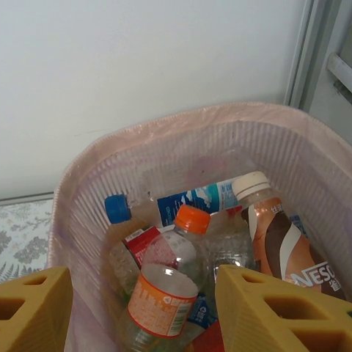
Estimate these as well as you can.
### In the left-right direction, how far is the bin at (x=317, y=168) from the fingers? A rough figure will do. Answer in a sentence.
Seen from the wrist camera, the bin at (x=317, y=168) is offset from the fingertips by 15 centimetres right.

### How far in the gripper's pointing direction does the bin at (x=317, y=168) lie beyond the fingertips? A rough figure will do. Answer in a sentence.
Ignoring sideways offset, the bin at (x=317, y=168) is ahead of the fingertips along the approach axis by 16 centimetres.

